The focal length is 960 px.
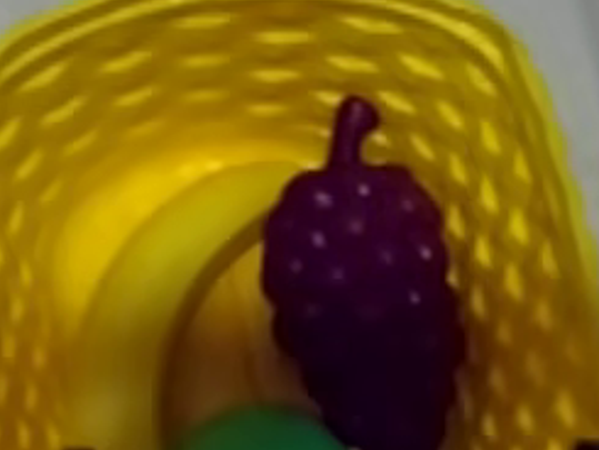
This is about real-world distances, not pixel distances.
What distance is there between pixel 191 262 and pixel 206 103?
5.4 centimetres

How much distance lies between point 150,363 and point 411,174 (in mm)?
106

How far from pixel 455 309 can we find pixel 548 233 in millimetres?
50

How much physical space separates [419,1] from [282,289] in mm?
98

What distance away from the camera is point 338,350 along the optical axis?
11.37 inches

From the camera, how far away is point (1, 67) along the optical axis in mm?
251

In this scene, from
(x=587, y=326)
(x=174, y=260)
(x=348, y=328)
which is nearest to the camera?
(x=587, y=326)

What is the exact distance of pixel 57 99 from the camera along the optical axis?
0.912 ft

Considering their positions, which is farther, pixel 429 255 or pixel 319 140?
pixel 319 140

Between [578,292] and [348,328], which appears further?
[348,328]

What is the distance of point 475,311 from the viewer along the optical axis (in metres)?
0.308

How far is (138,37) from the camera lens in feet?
0.900

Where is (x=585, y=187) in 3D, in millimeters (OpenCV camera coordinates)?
(112, -15, 362)

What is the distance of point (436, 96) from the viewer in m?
0.297

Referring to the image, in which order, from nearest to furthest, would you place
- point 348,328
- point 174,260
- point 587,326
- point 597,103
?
point 587,326 < point 348,328 < point 174,260 < point 597,103

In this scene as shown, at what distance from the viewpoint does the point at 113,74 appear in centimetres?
28.6

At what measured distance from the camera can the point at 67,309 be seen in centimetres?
31.5

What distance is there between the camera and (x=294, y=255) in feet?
0.972

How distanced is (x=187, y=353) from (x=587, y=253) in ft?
0.456

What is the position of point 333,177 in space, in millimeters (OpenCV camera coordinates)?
(11, -15, 300)

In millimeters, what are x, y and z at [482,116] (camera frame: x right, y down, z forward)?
(56, -34, 287)

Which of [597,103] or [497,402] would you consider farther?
[597,103]

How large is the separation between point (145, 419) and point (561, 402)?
12.7 cm
